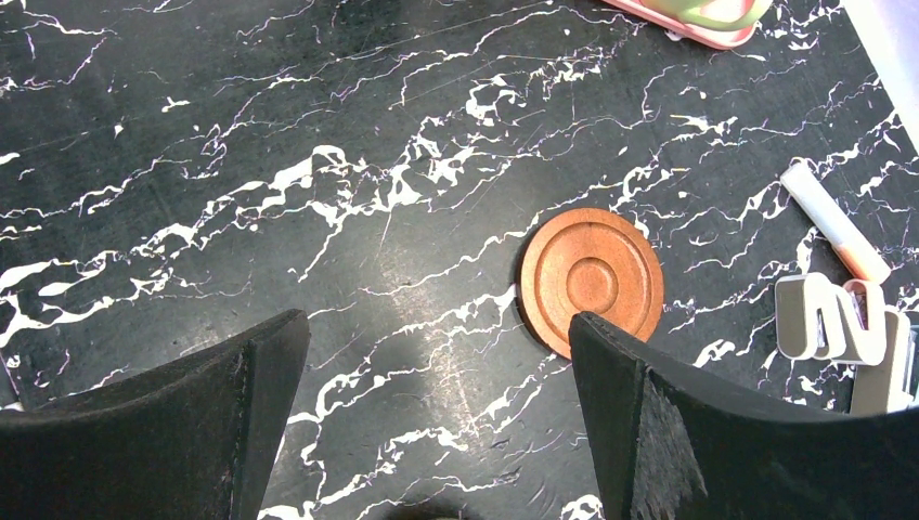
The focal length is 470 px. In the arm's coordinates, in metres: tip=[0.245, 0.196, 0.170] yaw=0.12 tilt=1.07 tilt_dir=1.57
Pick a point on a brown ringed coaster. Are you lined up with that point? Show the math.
Brown ringed coaster: at (592, 265)
Where the gripper would land if it went straight down: (392, 336)
Error right in the picture ≈ 0.139 m
Error up in the picture ≈ 0.049 m
Picture right, in the arm's axes = (cos(yaw), sin(yaw)) = (cos(0.12), sin(0.12)) = (0.993, 0.120)
Picture up, in the arm's axes = (-sin(yaw), cos(yaw)) = (-0.120, 0.993)
Move = error right × picture right + error up × picture up = 0.139 × (0.993, 0.120) + 0.049 × (-0.120, 0.993) = (0.132, 0.065) m
New position = tip + move = (0.245, 0.196) + (0.132, 0.065) = (0.377, 0.261) m
Distance to move = √(0.132² + 0.065²) = 0.147 m
Lined up (within 0.02 m)? 0.147 ≥ 0.02, so no
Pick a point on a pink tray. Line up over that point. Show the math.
Pink tray: at (707, 37)
Where the gripper would land if it went straight down: (392, 336)
Error right in the picture ≈ 0.244 m
Error up in the picture ≈ 0.236 m
Picture right, in the arm's axes = (cos(yaw), sin(yaw)) = (cos(0.12), sin(0.12)) = (0.993, 0.120)
Picture up, in the arm's axes = (-sin(yaw), cos(yaw)) = (-0.120, 0.993)
Move = error right × picture right + error up × picture up = 0.244 × (0.993, 0.120) + 0.236 × (-0.120, 0.993) = (0.214, 0.264) m
New position = tip + move = (0.245, 0.196) + (0.214, 0.264) = (0.459, 0.460) m
Distance to move = √(0.214² + 0.264²) = 0.340 m
Lined up before moving (within 0.02 m)? 0.340 ≥ 0.02, so no
